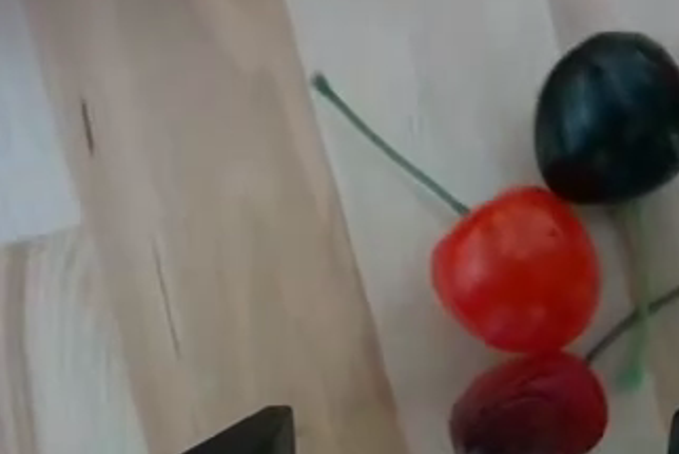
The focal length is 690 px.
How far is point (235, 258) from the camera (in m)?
0.117
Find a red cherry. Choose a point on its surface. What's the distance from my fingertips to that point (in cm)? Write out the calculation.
Where the fingertips would meet: pixel (486, 436), depth ≈ 11.0 cm
Red cherry: pixel (532, 408), depth ≈ 10.2 cm
Ahead = object depth − fingertip depth = 10.2 − 11.0 = -0.8 cm
Right of the fingertips ≈ 0.6 cm
Down from the fingertips ≈ -0.5 cm
Straight-line distance = √(ahead² + right² + down²) = √((-0.8)² + 0.6² + (-0.5)²) = 1.1 cm
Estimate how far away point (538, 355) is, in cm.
10.5
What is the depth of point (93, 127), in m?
0.116
